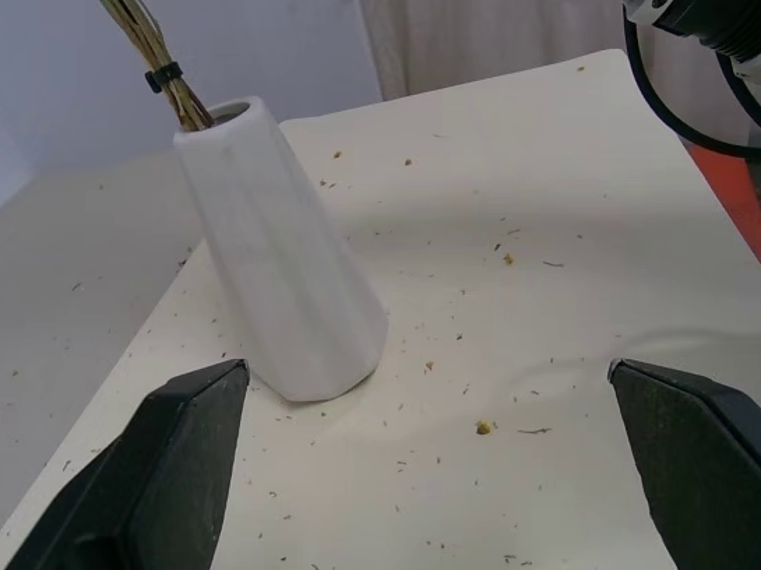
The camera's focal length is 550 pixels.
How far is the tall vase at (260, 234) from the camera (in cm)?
25.5
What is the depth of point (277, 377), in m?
0.28
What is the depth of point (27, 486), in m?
0.30
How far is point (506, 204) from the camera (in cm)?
39.2
